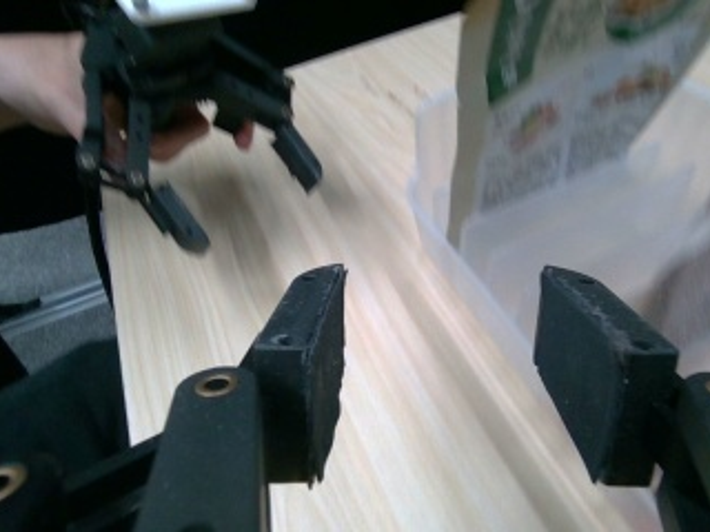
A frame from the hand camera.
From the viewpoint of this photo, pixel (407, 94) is 44 cm away.
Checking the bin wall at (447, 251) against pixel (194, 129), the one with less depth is the bin wall at (447, 251).
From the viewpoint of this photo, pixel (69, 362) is 35 cm away.
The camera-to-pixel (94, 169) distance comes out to 24 cm.
